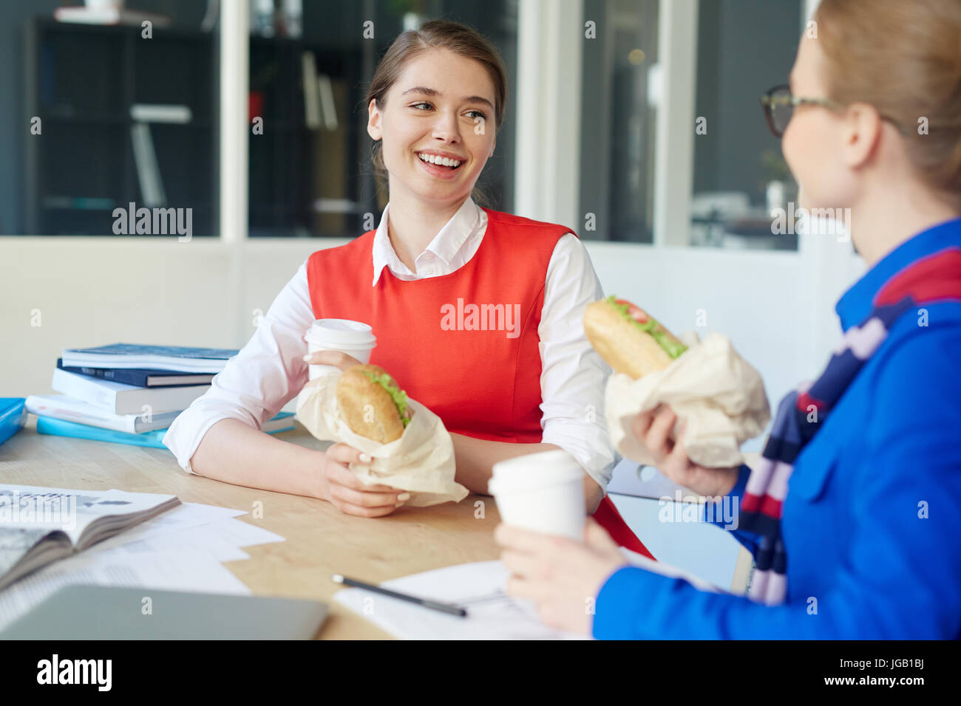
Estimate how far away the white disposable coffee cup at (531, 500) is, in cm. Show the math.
Endpoints: (488, 492), (583, 492)
True size ≈ 8.9 cm
Size in the image = 583 - 488 = 95 px
Focal length ≈ 900 px
Depth = focal length * true size / size in the image = 900 * 8.9 / 95 = 84.3 cm
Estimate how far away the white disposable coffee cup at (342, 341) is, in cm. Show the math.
Endpoints: (304, 338), (375, 338)
True size ≈ 10.4 cm
Size in the image = 375 - 304 = 71 px
Depth = focal length * true size / size in the image = 900 * 10.4 / 71 = 131.8 cm
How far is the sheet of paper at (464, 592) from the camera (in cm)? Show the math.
Endpoints: (335, 597), (583, 637)
True size ≈ 25.8 cm
Size in the image = sqrt((583 - 335)^2 + (637 - 597)^2) = 251 px
Depth = focal length * true size / size in the image = 900 * 25.8 / 251 = 92.5 cm
